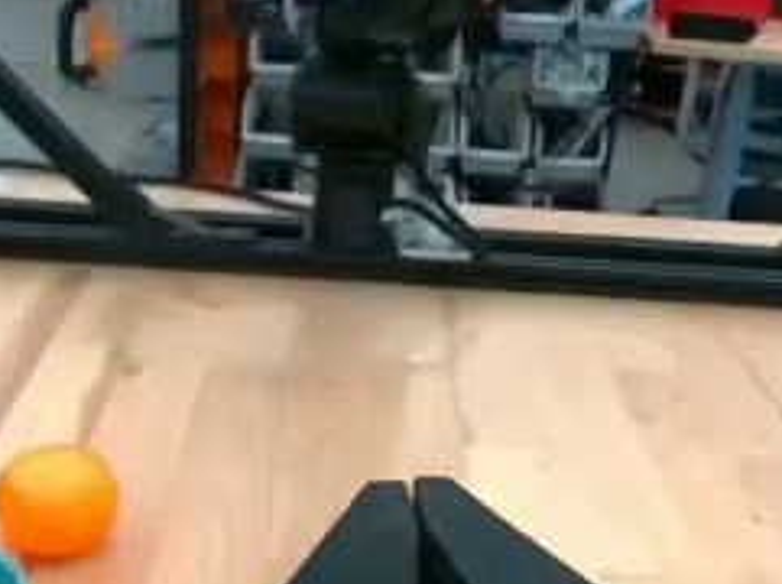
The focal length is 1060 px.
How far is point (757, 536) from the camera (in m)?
0.474
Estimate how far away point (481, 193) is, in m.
2.269
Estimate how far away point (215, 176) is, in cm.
264.1
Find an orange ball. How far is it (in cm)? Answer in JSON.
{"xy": [56, 501], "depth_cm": 42.7}
